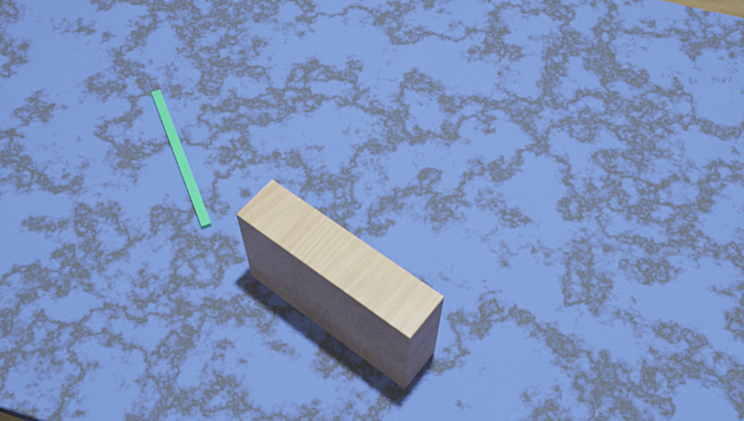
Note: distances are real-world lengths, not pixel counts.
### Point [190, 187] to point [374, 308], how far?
0.355 meters.

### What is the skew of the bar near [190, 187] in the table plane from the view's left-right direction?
67°.

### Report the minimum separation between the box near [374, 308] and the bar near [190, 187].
0.087 meters.

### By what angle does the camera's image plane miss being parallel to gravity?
58°.

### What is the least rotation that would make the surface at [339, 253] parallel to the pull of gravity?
90°.

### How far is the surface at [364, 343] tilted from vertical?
0°.

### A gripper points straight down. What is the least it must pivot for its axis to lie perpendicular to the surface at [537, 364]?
0°.

